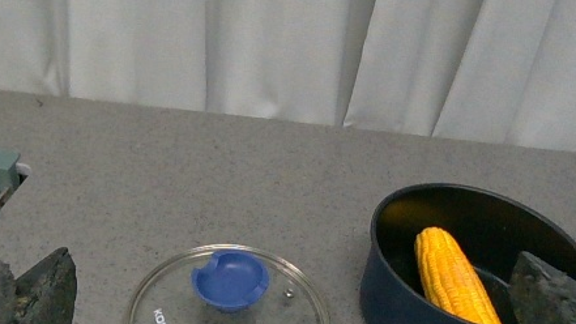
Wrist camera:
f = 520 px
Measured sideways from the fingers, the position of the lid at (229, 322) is two centimetres left.
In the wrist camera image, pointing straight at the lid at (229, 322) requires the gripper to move down.
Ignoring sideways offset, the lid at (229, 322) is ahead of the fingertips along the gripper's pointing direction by twenty-four centimetres.
